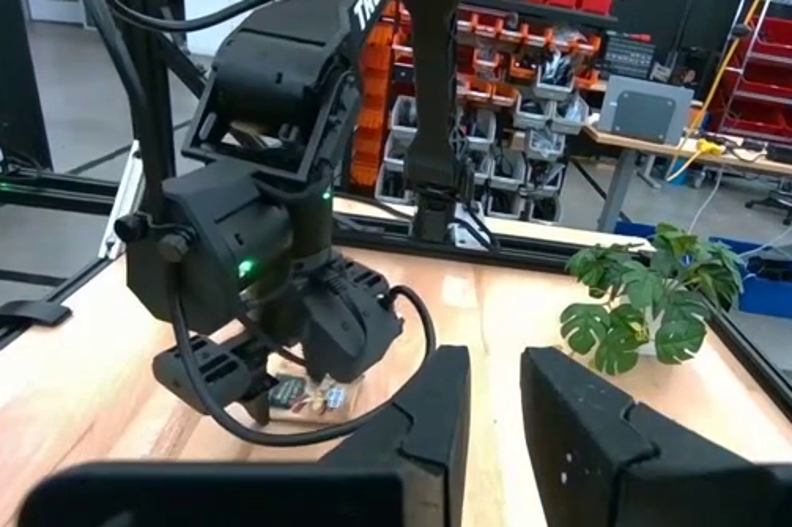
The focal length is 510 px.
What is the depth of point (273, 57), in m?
0.273
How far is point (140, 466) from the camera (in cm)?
3.5
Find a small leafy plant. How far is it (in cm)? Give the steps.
Location: (688, 280)
Edge pixels: (562, 311), (742, 281)
Span in the image = √((742 − 562)² + (311 − 281)²) = 182 px
Actual span ≈ 19.3 cm
Distance = focal length × actual span / span in the image = 510 × 19.3 / 182 = 54.1 cm
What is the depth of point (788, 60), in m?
3.525
